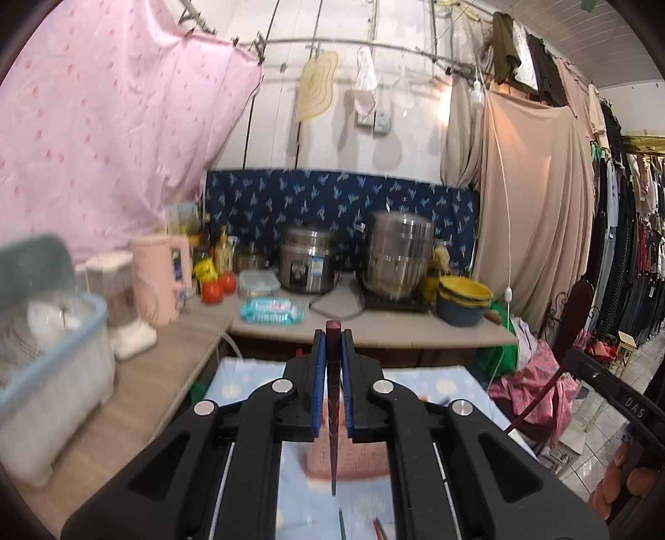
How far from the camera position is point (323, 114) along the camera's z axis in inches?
46.68

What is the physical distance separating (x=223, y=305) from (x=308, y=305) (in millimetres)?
313

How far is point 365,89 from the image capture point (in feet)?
3.016

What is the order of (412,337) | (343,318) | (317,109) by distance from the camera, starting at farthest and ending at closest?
(317,109)
(343,318)
(412,337)

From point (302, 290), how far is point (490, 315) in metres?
0.828

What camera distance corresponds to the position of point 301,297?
1.007 metres

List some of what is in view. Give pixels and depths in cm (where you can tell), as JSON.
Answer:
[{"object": "dark red chopstick", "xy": [333, 416]}, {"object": "blue-rimmed bin", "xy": [46, 366]}, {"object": "pale blue spotted tablecloth", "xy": [441, 382], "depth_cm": 59.9}, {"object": "pink slotted holder", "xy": [358, 461], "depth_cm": 30.3}]

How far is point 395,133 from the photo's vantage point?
122.7 centimetres

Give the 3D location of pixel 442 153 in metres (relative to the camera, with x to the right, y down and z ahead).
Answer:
(0.626, -0.664, 1.261)

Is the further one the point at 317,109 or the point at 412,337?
the point at 317,109

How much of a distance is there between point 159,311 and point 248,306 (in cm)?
29.6

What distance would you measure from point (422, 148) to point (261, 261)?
3.452 ft

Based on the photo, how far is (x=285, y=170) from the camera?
1159 mm

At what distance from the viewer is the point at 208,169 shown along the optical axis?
1149 mm

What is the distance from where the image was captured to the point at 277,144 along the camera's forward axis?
1.221 meters

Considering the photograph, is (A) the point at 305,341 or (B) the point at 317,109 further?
(B) the point at 317,109

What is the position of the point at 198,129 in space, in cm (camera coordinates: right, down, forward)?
(-58.6, -60.6, 87.5)

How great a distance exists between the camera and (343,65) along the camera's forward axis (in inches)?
43.09
